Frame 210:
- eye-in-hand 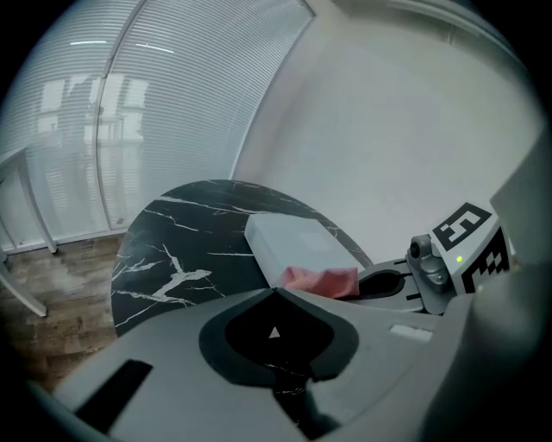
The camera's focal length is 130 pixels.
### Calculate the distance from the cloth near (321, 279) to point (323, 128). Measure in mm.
1134 mm

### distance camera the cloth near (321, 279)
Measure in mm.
130 mm

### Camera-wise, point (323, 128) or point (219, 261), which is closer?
Point (219, 261)

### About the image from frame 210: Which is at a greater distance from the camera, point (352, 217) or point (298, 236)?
Point (352, 217)

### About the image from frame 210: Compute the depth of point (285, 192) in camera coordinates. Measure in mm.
1172 mm

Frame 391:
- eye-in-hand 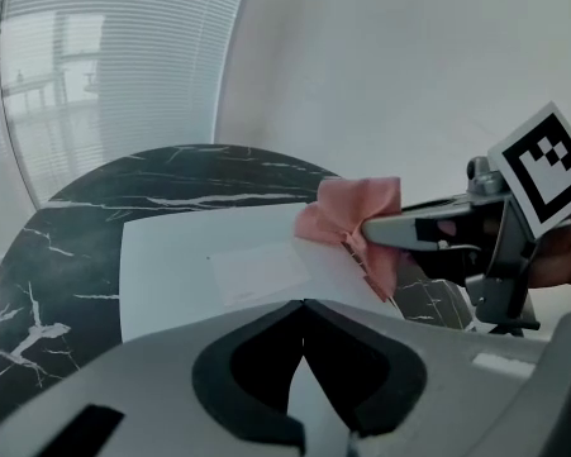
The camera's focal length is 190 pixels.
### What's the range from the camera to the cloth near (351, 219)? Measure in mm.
190 mm

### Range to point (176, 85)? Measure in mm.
733 mm

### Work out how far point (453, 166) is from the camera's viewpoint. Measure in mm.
489 mm

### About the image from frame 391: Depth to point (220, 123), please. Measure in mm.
1015 mm

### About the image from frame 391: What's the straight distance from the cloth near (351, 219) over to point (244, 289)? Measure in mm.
123 mm

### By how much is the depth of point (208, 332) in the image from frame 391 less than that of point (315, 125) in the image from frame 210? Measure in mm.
826 mm

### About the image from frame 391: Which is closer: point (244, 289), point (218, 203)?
Point (244, 289)

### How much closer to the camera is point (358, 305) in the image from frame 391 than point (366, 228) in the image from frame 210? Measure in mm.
578 mm

